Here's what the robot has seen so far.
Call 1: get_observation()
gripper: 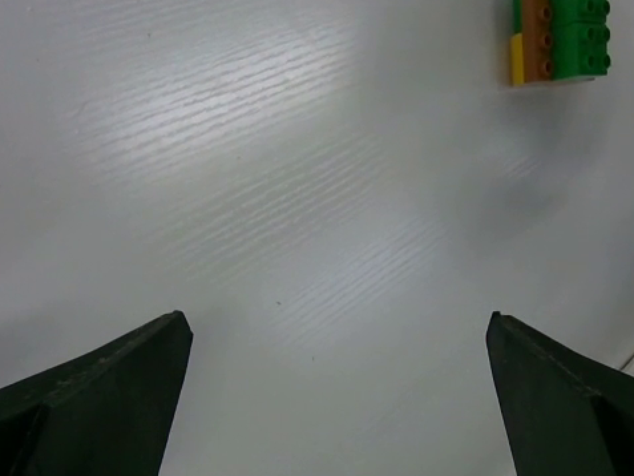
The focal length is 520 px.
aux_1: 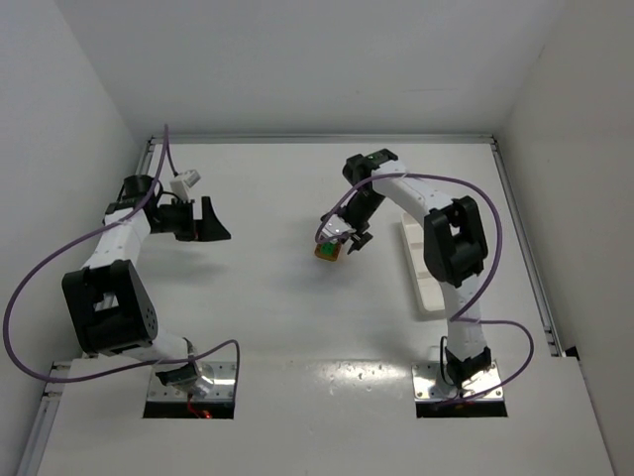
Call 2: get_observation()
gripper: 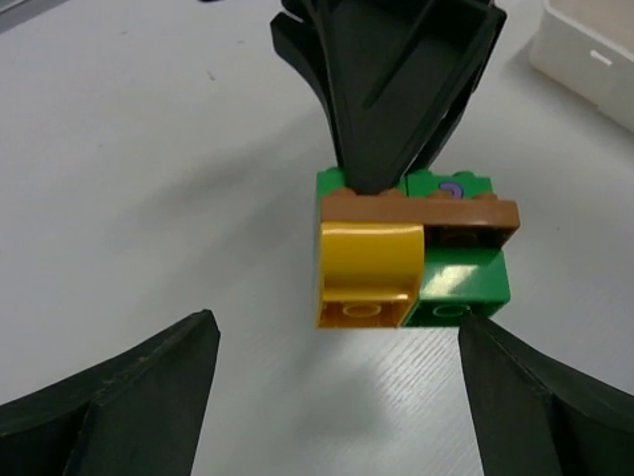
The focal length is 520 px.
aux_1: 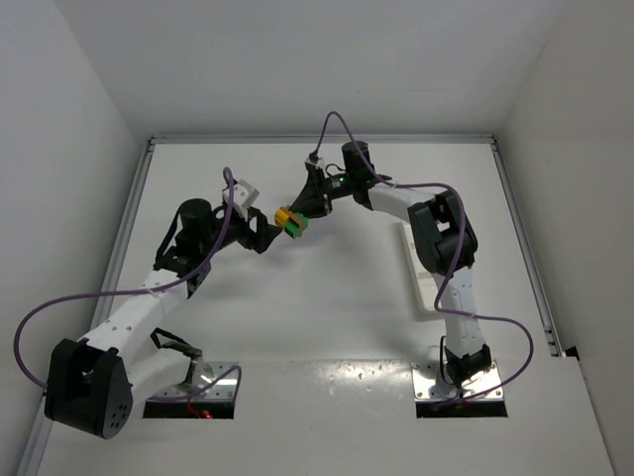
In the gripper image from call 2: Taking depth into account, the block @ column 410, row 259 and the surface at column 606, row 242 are 11.6 inches apart.
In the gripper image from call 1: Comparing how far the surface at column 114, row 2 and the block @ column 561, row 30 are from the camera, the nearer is the surface at column 114, row 2.
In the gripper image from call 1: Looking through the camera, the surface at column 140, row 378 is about 4.7 inches away.
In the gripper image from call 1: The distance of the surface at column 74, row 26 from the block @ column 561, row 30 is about 10.7 inches.
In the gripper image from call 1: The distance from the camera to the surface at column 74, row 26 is 8.8 inches.
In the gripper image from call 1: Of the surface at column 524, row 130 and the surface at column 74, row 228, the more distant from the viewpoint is the surface at column 524, row 130.
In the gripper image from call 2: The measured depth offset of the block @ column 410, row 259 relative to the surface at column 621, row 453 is 3.6 inches.
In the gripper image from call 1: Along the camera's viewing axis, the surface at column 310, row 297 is 11.2 inches out.
